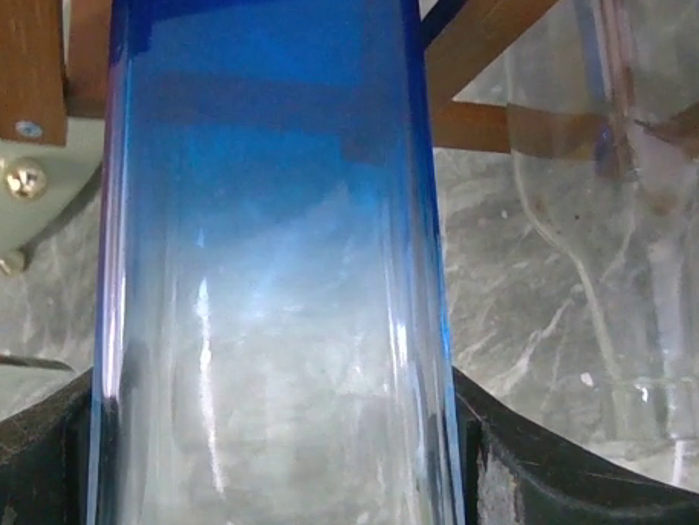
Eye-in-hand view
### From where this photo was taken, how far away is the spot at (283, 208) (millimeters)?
112

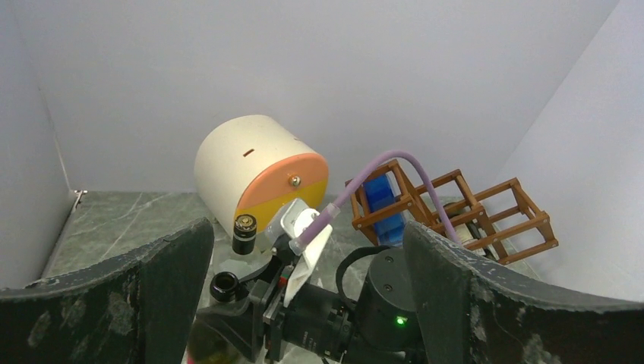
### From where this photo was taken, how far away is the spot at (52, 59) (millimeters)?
585

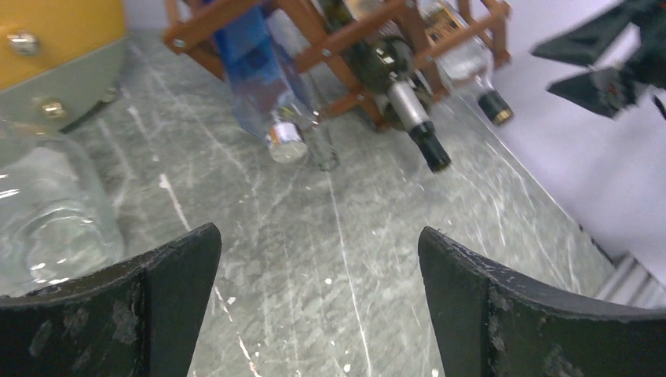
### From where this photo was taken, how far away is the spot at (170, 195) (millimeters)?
398

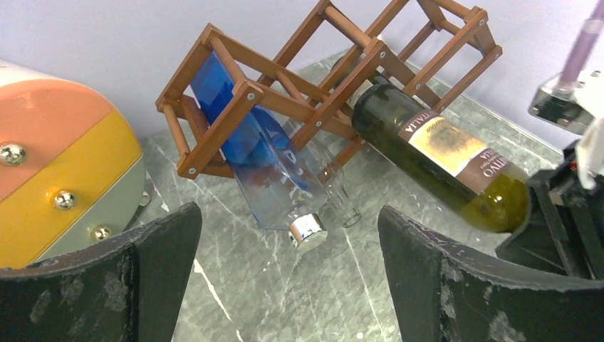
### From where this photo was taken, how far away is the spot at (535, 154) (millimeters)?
541

